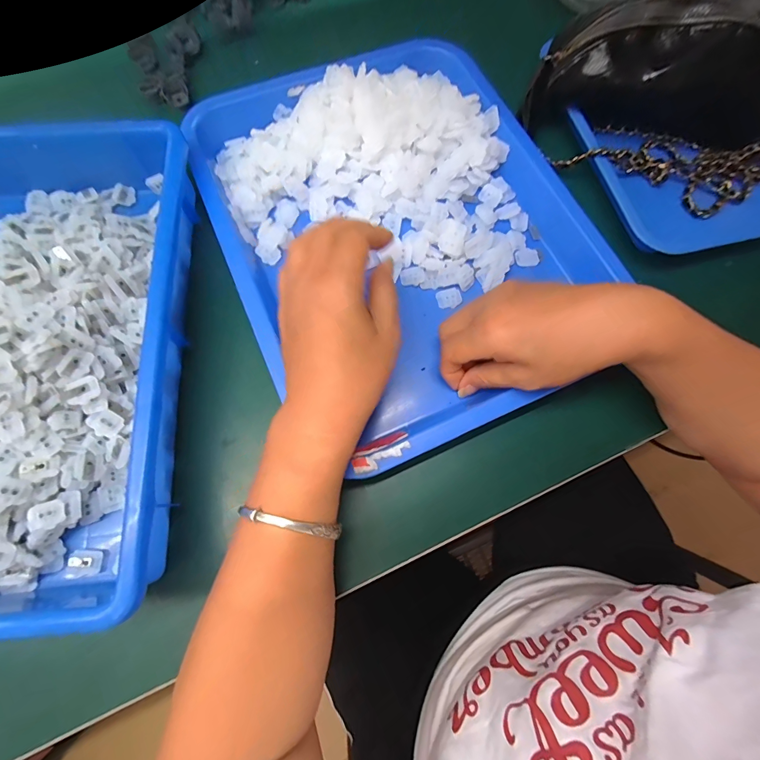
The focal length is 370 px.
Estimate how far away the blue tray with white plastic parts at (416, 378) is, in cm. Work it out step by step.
Edge pixels: (318, 66), (486, 425)
True size ≈ 36.0 cm
Size in the image = √((486 − 318)² + (425 − 66)²) = 396 px
Depth = focal length × true size ÷ size in the image = 370 × 36.0 ÷ 396 = 33.6 cm
